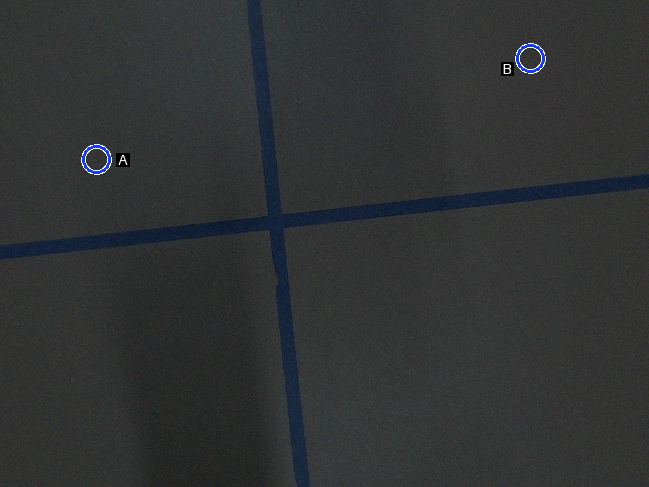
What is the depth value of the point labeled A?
33.4 cm.

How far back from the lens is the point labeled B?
34.0 cm.

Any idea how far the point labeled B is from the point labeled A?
32.1 cm.

